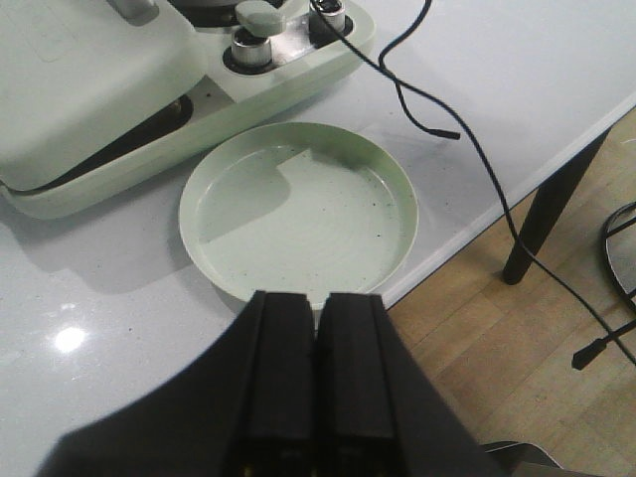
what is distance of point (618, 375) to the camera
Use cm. That's 111.5 centimeters.
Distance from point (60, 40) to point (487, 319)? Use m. Approximately 1.096 meters.
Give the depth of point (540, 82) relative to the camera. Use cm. 51.1 centimeters, roughly.
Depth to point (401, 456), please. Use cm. 6.7 centimeters or so.
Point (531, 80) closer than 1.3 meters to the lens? Yes.
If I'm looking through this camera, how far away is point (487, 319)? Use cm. Roughly 118.7 centimeters.
